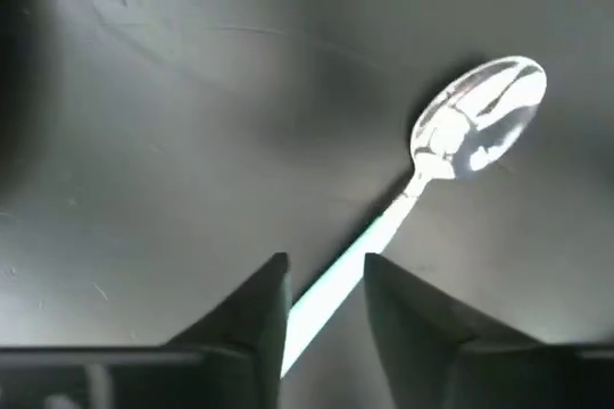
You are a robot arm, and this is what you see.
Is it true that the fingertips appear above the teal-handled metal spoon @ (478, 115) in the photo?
No.

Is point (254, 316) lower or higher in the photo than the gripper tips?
Lower.

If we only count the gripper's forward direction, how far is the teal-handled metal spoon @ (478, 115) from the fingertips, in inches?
3.0 inches.

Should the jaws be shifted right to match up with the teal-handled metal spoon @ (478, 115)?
Yes.

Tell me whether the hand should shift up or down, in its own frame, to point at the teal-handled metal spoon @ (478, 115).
Up.

